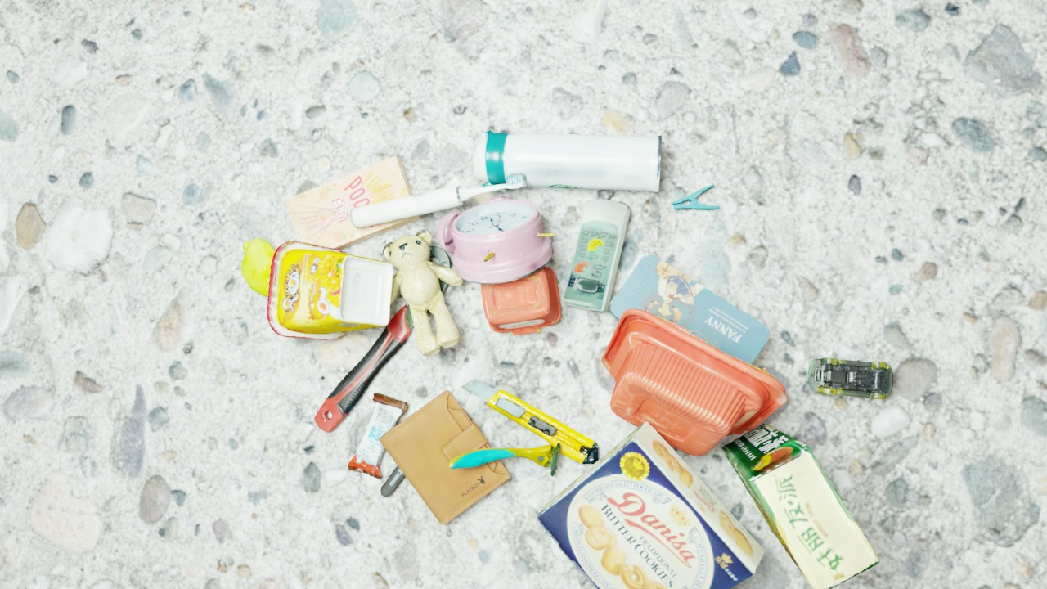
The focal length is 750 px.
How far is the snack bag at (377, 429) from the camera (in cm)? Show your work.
Edges: (391, 397), (364, 473)
Physical span parallel to the image plane ≈ 9.9 cm
Span in the image = √((391 - 364)² + (473 - 397)²) = 81 px
Depth = focal length · physical span / span in the image = 750 · 9.9 / 81 = 91.7 cm
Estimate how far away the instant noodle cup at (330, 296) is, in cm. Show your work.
Edges: (268, 290), (391, 290)
Physical span parallel to the image plane ≈ 14.6 cm
Span in the image = 391 - 268 = 123 px
Depth = focal length · physical span / span in the image = 750 · 14.6 / 123 = 89.0 cm
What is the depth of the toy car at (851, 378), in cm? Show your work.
Edges: (808, 375), (893, 381)
Physical span parallel to the image plane ≈ 9.7 cm
Span in the image = √((893 - 808)² + (381 - 375)²) = 85 px
Depth = focal length · physical span / span in the image = 750 · 9.7 / 85 = 85.6 cm
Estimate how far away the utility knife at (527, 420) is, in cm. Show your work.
Edges: (466, 383), (597, 459)
Physical span parallel to the image plane ≈ 18.3 cm
Span in the image = √((597 - 466)² + (459 - 383)²) = 151 px
Depth = focal length · physical span / span in the image = 750 · 18.3 / 151 = 90.9 cm
